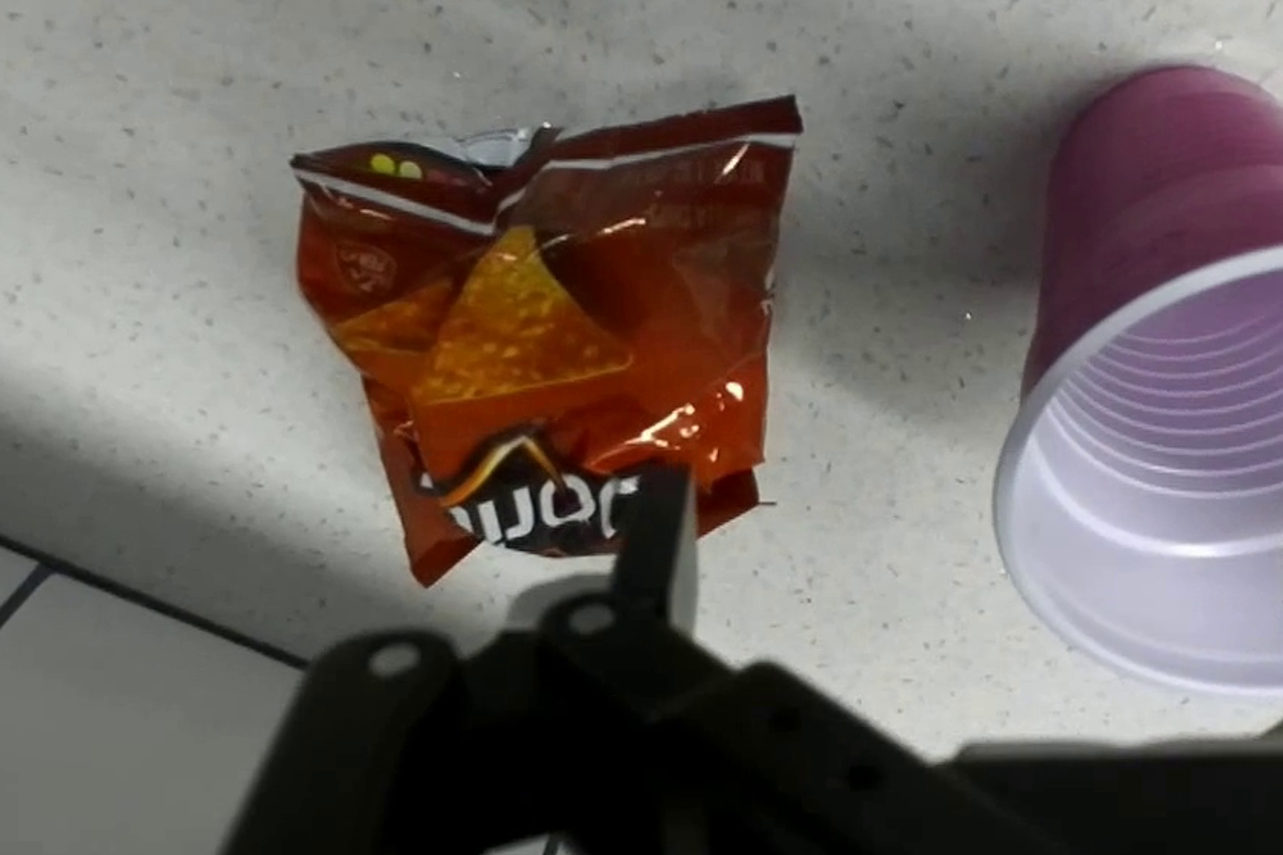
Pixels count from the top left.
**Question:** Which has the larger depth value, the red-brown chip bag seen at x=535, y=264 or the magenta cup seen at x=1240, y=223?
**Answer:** red-brown chip bag

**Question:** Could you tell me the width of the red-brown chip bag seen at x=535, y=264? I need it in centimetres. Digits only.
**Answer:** 9.3

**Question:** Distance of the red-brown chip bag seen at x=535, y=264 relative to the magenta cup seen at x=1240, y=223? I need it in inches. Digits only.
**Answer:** 5.4

